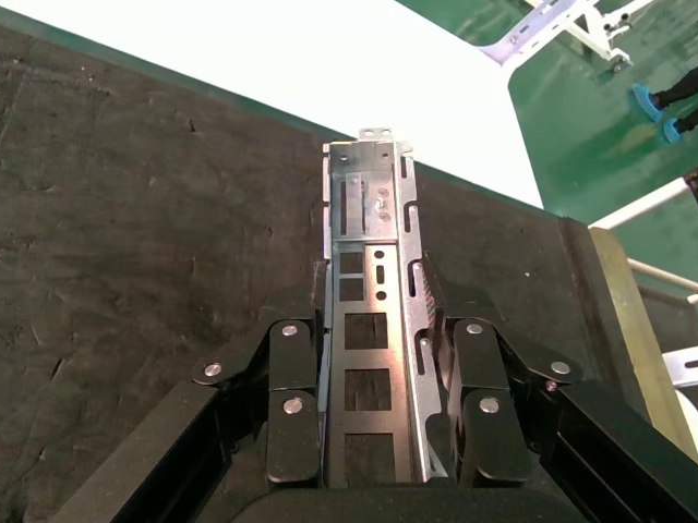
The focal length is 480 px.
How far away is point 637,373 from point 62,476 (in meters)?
0.31

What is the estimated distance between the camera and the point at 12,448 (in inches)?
5.10

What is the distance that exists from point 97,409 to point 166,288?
0.153 feet

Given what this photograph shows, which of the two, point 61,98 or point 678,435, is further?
point 678,435

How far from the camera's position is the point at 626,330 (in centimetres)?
31.0

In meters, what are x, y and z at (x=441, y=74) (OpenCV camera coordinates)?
(0.109, -0.221, 0.563)

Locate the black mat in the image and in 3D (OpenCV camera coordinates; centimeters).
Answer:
(44, 217), at (-10.3, -1.5, 15.9)

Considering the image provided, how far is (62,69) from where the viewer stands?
0.590 ft

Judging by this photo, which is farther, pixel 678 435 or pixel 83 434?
pixel 678 435

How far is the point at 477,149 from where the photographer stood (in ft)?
1.78

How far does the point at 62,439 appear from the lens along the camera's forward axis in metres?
0.14

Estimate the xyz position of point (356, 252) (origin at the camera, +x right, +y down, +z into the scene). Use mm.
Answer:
(2, -3, 168)

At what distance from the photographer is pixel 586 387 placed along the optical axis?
0.10 metres

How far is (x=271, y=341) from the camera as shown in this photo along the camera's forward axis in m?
0.12

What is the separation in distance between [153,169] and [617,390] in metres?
0.28

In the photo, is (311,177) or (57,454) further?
(311,177)

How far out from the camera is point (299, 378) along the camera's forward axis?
103 millimetres

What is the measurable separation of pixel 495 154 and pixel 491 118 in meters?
0.06
